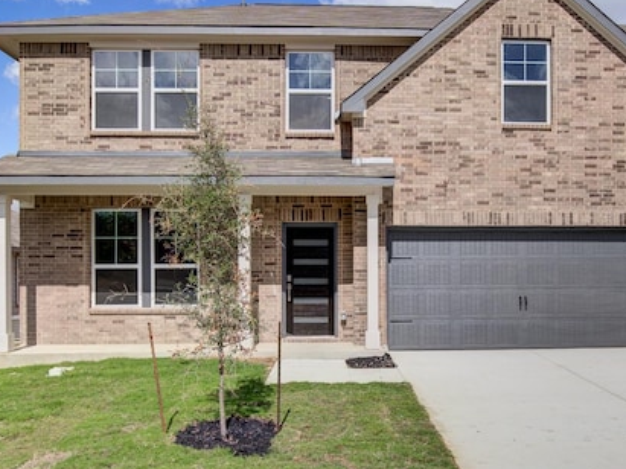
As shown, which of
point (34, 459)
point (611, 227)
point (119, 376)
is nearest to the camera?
point (34, 459)

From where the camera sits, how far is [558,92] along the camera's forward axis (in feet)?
34.7

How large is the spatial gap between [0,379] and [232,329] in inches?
204

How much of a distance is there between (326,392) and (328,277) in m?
3.79

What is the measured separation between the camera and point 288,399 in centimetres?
752

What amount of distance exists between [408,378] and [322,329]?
309 cm

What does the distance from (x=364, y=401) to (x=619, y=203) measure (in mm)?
6626

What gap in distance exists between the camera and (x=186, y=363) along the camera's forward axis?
9931mm

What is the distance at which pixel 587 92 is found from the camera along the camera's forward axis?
1058 centimetres

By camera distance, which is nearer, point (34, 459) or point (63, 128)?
point (34, 459)

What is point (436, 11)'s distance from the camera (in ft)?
45.8

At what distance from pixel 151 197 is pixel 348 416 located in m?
5.97

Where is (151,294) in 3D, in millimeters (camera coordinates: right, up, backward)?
(-3115, -1153, -11574)

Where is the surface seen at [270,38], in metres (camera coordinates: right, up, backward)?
(-0.83, 3.85, -11.38)

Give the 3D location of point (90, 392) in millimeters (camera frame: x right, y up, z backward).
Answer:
(-3028, -2144, -8273)

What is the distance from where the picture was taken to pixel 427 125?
416 inches

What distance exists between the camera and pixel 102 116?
11825 millimetres

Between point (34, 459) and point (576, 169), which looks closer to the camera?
point (34, 459)

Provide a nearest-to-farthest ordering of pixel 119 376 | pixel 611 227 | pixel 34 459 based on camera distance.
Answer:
pixel 34 459
pixel 119 376
pixel 611 227

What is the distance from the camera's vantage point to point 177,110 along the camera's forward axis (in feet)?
38.6

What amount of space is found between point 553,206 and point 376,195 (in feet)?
11.0

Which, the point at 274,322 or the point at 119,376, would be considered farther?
the point at 274,322

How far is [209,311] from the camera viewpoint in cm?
609
